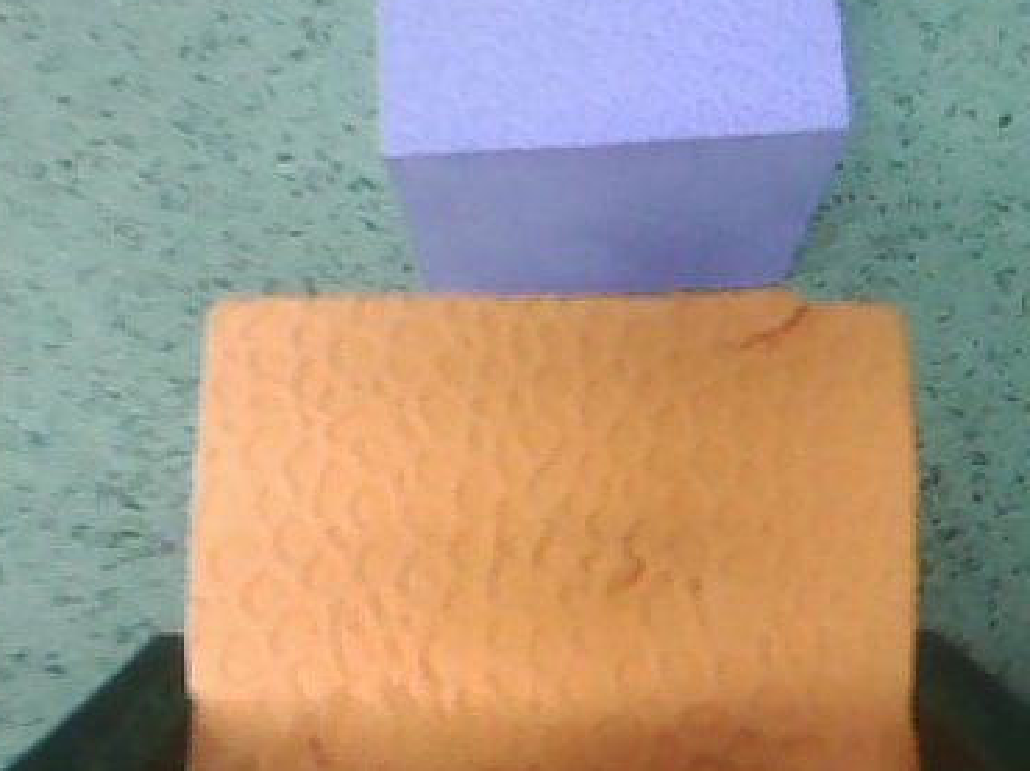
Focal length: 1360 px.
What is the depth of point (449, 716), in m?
0.10
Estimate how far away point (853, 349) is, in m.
0.11
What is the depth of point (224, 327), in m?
0.11
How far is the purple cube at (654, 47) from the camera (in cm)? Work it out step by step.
Real size ≈ 5.9 cm
Edge pixels: (379, 47), (839, 47)
Apparent size = 839 − 379 = 460 px
Distance = focal length × real size ÷ apparent size = 1360 × 5.9 ÷ 460 = 17.4 cm
